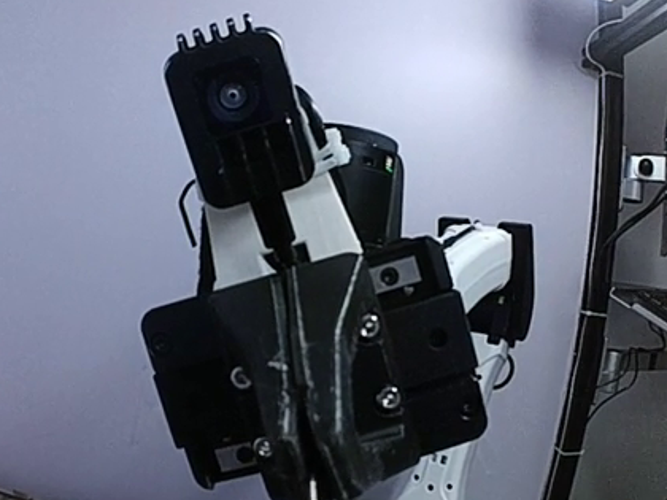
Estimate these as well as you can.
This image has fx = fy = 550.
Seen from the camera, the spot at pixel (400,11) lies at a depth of 27.7 in.
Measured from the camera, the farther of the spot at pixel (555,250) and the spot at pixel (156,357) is the spot at pixel (555,250).
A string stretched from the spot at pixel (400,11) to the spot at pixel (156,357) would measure 26.3 in.
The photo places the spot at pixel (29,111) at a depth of 27.4 in.
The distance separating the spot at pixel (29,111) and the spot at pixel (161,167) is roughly 9.1 in.
